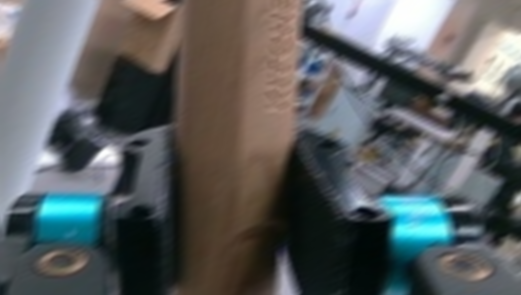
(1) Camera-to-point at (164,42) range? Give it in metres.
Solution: 3.04 meters
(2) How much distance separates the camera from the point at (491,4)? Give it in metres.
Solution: 5.61 meters
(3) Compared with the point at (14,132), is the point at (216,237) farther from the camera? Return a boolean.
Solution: false
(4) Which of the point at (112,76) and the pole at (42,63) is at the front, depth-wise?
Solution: the pole at (42,63)
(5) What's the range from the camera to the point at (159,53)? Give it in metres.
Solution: 3.05 meters
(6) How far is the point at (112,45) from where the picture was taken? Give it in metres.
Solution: 3.27 meters
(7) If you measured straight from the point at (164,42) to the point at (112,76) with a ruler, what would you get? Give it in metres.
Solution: 0.38 meters
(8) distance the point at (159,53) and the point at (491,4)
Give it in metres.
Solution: 3.79 meters
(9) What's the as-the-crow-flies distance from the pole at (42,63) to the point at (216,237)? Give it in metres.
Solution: 0.08 meters
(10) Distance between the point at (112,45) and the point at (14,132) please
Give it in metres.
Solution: 3.28 meters
